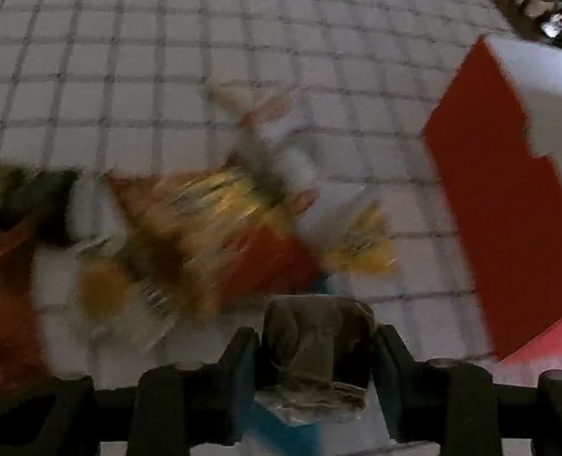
Question: What is the distance between the camera and the small dark wrapped snack at pixel (x=316, y=350)?
1: 13.8 cm
2: 19.8 cm
3: 28.6 cm
Answer: 1

Question: depth of the spot at (x=81, y=275)
1: 79.3 cm
2: 16.0 cm
3: 46.6 cm
4: 27.3 cm
Answer: 4

Question: Determine whether the checked tablecloth at pixel (x=33, y=20) is positioned farther from the camera than the spot at (x=79, y=207).
1: Yes
2: No
Answer: 1

Question: Looking at this photo, would you say the spot at (x=473, y=174) is nearer to the camera than the spot at (x=73, y=254)?
1: No
2: Yes
Answer: 1

